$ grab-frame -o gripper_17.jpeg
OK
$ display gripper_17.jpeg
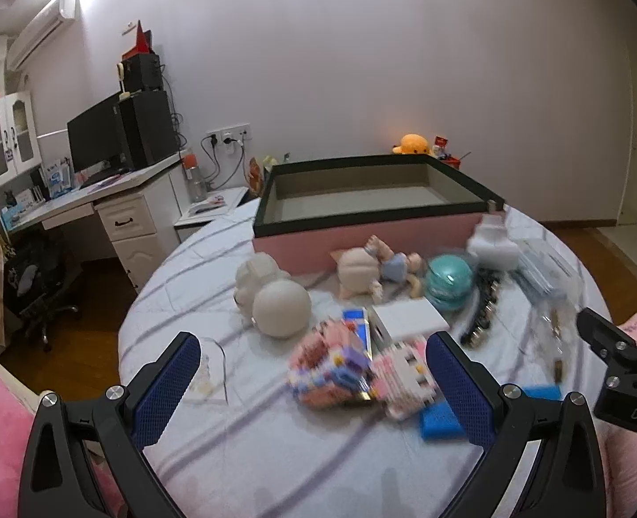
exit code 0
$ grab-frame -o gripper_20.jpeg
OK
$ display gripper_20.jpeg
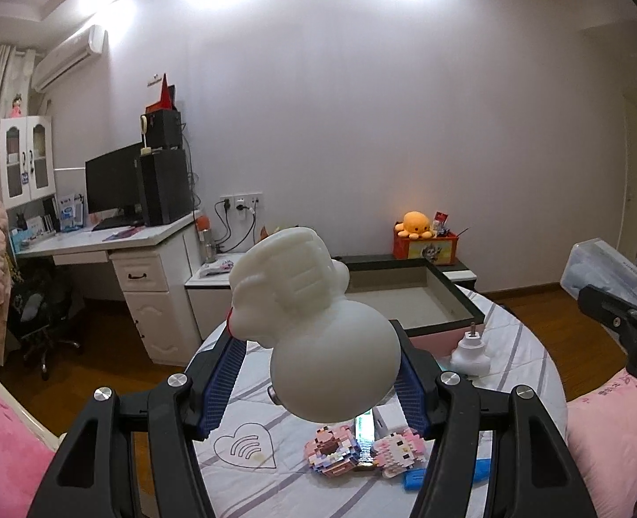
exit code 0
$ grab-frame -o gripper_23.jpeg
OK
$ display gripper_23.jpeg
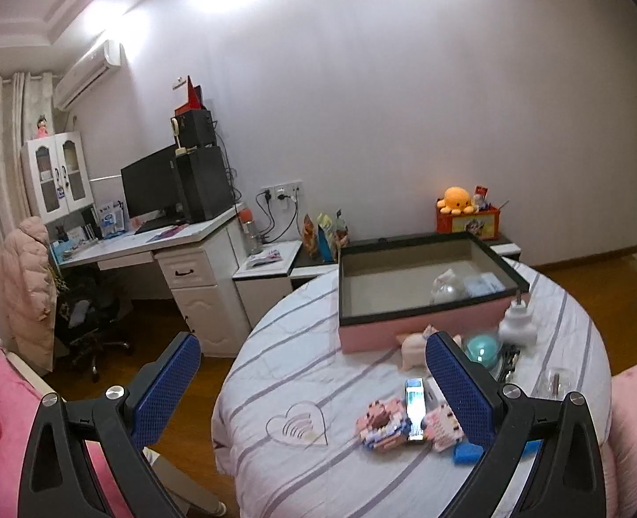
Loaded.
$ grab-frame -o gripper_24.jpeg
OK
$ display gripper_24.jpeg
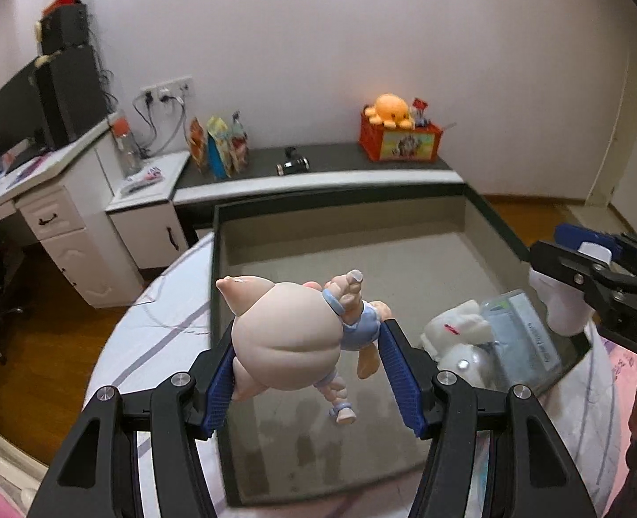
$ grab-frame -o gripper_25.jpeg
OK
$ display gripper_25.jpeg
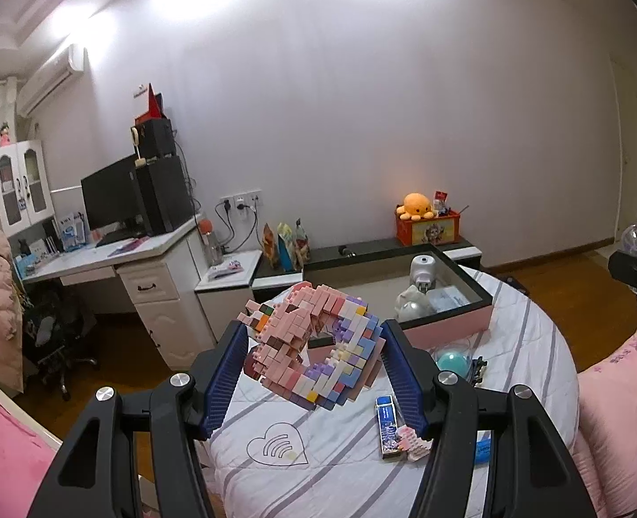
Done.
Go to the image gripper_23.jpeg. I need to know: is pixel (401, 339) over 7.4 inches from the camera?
Yes.

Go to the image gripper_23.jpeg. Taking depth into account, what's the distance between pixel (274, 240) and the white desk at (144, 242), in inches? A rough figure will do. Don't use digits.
Thirty inches.

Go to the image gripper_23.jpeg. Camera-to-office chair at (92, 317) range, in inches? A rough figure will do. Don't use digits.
Fifty inches.

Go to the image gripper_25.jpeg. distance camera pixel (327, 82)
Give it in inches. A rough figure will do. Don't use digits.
Forty-nine inches.

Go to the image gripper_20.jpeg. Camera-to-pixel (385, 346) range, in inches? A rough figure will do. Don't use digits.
Three inches.

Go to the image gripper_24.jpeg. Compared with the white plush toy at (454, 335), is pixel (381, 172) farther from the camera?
Yes.

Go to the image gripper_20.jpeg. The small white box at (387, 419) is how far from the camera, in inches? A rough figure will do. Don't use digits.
Ten inches.

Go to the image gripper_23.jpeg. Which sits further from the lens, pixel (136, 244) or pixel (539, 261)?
Pixel (539, 261).

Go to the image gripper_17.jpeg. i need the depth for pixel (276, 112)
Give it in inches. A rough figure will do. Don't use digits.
Forty-nine inches.

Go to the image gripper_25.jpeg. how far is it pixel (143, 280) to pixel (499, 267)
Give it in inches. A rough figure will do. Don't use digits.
Eighty-seven inches.

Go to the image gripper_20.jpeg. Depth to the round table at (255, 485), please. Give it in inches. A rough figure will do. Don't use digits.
Seven inches.

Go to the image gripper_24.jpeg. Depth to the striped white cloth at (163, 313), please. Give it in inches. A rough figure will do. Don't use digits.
Nine inches.

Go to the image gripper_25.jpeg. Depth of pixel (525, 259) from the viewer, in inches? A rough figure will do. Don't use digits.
Sixty-six inches.

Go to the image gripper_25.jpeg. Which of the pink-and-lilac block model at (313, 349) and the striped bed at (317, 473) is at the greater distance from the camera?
The pink-and-lilac block model.

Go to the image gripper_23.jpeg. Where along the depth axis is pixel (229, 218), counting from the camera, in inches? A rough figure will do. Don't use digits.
Fifty-five inches.

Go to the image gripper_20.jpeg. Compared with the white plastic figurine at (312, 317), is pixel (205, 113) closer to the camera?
No.

